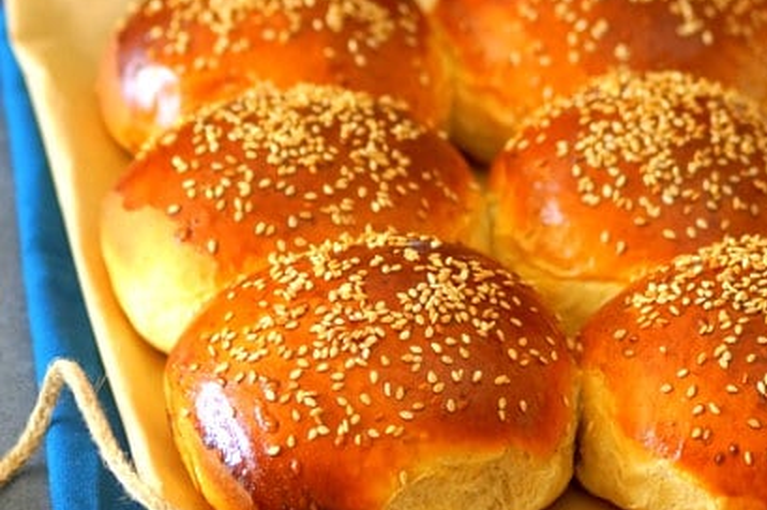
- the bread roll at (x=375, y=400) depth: 0.707 metres
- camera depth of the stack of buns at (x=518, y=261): 0.796 metres
